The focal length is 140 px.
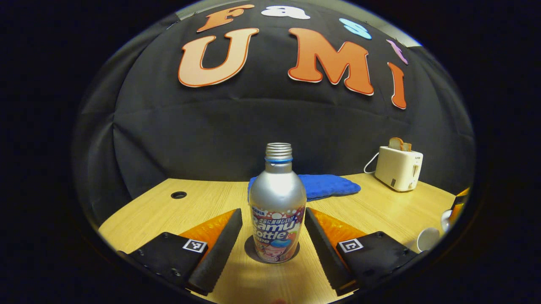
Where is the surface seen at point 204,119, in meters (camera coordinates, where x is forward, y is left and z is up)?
(0.354, 0.194, 0.117)

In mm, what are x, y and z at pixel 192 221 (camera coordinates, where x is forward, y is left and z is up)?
(217, 165, -160)

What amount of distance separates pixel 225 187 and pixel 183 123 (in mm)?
265

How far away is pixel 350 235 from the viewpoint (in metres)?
0.078

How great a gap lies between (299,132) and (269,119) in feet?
0.341

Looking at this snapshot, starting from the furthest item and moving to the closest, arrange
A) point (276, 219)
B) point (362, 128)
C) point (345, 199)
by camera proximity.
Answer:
point (362, 128) → point (345, 199) → point (276, 219)

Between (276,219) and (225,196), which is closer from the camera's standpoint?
(276,219)

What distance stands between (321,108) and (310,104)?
0.042 metres

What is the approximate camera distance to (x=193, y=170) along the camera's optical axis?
1.371 ft

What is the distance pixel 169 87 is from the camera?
0.286 metres

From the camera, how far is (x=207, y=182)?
422mm

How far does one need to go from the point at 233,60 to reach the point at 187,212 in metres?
0.470

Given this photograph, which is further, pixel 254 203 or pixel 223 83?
pixel 223 83

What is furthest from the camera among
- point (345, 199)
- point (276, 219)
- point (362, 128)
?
point (362, 128)

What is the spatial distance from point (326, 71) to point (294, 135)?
0.865 ft

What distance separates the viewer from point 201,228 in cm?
9.3

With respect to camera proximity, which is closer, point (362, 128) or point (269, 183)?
point (269, 183)

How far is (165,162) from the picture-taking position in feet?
1.285

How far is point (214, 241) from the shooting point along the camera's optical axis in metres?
0.077

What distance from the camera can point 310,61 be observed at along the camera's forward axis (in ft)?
0.995

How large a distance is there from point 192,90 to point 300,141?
15.13 inches

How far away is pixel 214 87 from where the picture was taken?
313 millimetres

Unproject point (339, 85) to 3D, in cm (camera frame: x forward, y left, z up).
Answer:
(34.5, -22.4, 25.4)
